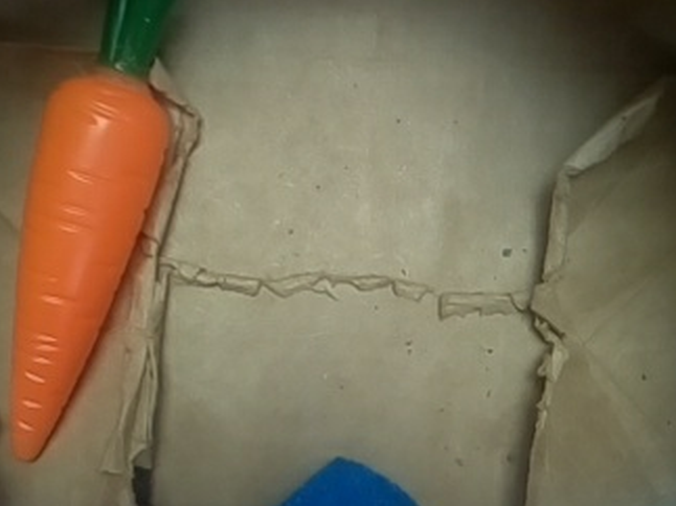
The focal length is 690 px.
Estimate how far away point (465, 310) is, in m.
0.193
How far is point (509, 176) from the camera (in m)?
0.191
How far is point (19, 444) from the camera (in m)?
0.174
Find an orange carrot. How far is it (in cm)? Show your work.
Position in the image: (105, 124)
Endpoints: (30, 186), (144, 211)
Size in the image = sqrt((144 - 30)^2 + (211 - 186)^2) = 117 px
True size ≈ 2.7 cm
Depth = focal length * true size / size in the image = 690 * 2.7 / 117 = 15.9 cm
